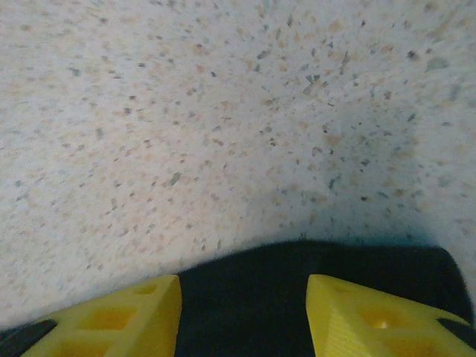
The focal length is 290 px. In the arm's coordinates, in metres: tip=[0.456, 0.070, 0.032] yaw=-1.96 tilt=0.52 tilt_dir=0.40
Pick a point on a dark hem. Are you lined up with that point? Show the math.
Dark hem: at (245, 297)
Spot straight below the gripper: (263, 266)
Error right in the picture ≈ -0.006 m
Error up in the picture ≈ -0.013 m
Picture right, in the arm's axes = (cos(yaw), sin(yaw)) = (cos(-1.96), sin(-1.96)) = (-0.379, -0.925)
Picture up, in the arm's axes = (-sin(yaw), cos(yaw)) = (0.925, -0.379)
Move = error right * picture right + error up * picture up = -0.006 * (-0.379, -0.925) + (-0.013) * (0.925, -0.379) = (-0.010, 0.010) m
Goal = tip + move = (0.456, 0.070) + (-0.010, 0.010) = (0.446, 0.080) m
Length of the move = sqrt((-0.010)^2 + 0.010^2) = 0.014 m
Lined up (within 0.02 m)? 0.014 < 0.02, so yes
